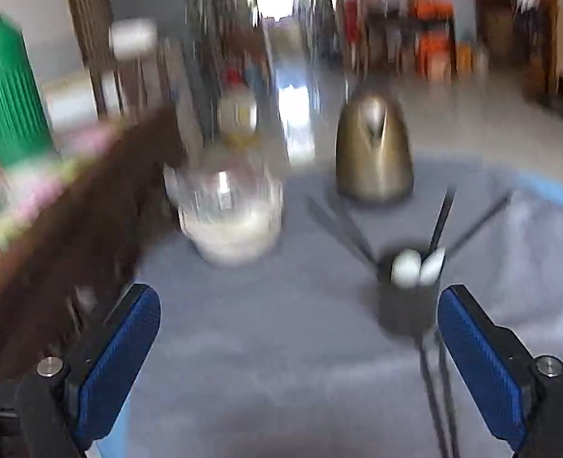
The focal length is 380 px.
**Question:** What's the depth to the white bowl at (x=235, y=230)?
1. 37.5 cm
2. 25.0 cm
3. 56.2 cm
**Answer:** 3. 56.2 cm

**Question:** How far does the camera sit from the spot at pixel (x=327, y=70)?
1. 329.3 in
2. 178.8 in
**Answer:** 2. 178.8 in

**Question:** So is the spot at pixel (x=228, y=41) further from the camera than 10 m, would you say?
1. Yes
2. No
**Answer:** 2. No

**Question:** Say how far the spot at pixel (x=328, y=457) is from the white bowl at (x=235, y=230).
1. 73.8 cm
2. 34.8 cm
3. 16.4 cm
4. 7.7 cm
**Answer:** 2. 34.8 cm

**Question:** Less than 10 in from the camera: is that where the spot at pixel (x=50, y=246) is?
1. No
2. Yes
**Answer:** 1. No

